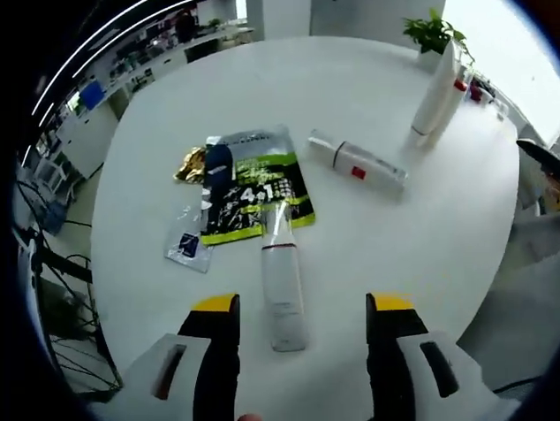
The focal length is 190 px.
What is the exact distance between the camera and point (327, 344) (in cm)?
12.5

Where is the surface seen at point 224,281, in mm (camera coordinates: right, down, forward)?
(-52, 65, 159)

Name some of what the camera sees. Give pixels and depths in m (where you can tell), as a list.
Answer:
- round white table (367, 255): 0.158 m
- gold wrapper (189, 166): 0.229 m
- tall white tube (434, 94): 0.133 m
- small clear sachet (186, 246)
- red-collared pump bottle (456, 87)
- green sachet (257, 197): 0.194 m

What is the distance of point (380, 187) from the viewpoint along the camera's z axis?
0.187 metres

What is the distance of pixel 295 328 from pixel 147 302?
6.49 inches

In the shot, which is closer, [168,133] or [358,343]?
[358,343]

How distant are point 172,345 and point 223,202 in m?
0.155

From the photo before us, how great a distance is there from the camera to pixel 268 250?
142 millimetres

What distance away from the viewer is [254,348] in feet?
0.421

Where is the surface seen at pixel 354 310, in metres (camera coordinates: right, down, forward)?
(0.063, 0.087, 0.136)

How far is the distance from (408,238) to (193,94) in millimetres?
513

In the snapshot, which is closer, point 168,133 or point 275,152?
point 275,152

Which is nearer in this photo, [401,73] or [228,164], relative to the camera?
[228,164]

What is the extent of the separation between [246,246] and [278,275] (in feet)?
0.176

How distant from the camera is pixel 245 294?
0.499 ft

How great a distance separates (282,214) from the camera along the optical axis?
0.159m

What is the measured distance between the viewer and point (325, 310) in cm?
14.0

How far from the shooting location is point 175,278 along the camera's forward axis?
163 mm
